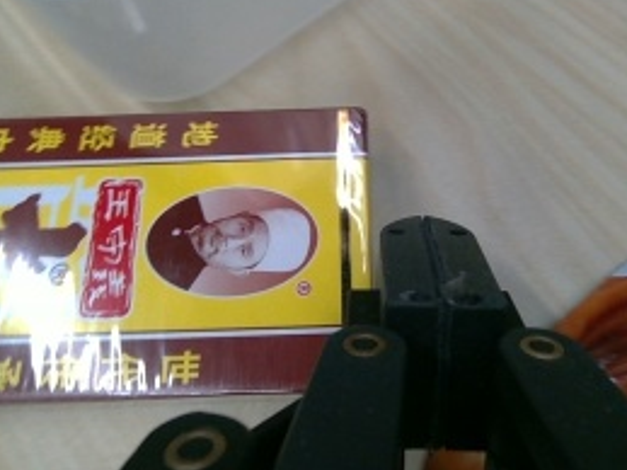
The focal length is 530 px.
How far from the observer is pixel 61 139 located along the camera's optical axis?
0.140m

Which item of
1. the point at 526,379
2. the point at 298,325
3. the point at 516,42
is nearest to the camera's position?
the point at 526,379

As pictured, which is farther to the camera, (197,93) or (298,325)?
(197,93)

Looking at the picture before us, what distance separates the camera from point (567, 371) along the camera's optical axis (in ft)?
0.202

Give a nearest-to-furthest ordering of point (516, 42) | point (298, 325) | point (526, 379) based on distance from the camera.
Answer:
point (526, 379), point (298, 325), point (516, 42)

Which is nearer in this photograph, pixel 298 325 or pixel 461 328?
pixel 461 328

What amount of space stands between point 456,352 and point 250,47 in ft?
0.350

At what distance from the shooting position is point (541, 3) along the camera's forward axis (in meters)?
0.145

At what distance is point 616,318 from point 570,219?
0.087 feet

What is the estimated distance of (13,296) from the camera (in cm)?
12.8

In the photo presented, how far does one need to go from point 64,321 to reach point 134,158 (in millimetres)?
41

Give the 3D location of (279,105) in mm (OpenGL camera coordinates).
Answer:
(-9, 35, -142)

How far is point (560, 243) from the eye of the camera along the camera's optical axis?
12.2cm

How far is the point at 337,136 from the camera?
0.429ft

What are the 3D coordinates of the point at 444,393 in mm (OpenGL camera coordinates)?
(19, -23, -75)

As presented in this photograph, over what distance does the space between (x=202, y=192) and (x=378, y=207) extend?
43 millimetres

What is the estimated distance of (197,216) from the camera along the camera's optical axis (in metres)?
0.129

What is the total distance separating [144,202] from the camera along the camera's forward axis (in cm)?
13.1

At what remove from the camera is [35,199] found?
135 mm

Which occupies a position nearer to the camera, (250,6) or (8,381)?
(8,381)

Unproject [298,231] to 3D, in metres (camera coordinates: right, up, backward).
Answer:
(-0.003, 0.001, -0.125)

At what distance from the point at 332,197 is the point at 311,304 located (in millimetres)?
26
